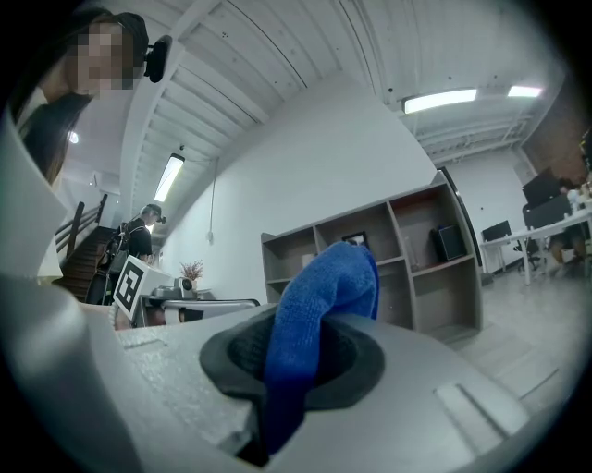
- Of the two, pixel (182, 150) and the cloth at (318, 297), which is closest to the camera?
- The cloth at (318, 297).
- Would you say pixel (321, 297) or pixel (376, 253) is farther from the camera?
- Pixel (376, 253).
- Compared with pixel (282, 129), is pixel (221, 201) closer to the camera? Write 1 for yes and 0 for no.
- 0
- I want to know how far pixel (277, 286) is from the camera. No need to be exact.
- ~29 inches.
- Depth of pixel (233, 245) from the viewer? No need to be exact.
- ~47 inches.
